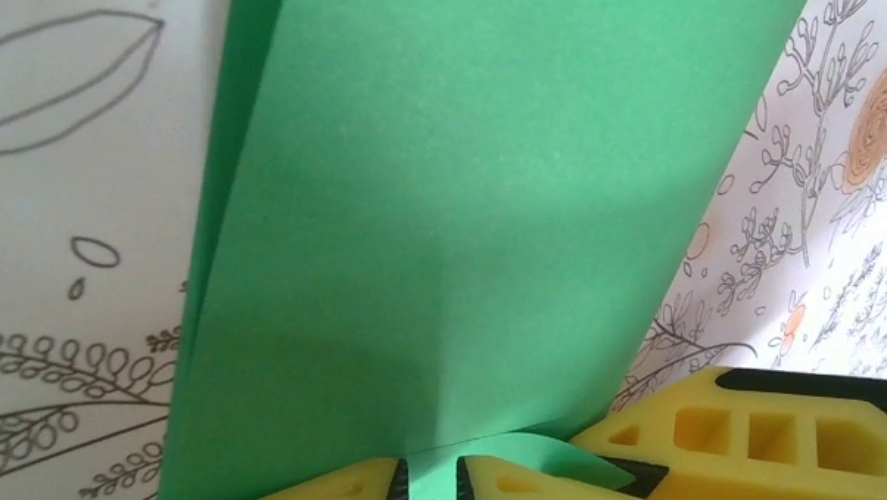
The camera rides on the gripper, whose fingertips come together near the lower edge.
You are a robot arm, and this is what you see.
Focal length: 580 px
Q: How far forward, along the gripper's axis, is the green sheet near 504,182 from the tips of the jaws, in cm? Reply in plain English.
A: Around 1.0 centimetres to go.
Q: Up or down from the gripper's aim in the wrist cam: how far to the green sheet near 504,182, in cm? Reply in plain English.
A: Approximately 4.7 centimetres up.
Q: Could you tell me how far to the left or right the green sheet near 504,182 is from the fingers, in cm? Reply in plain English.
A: 1.0 centimetres right to line up with the green sheet near 504,182.
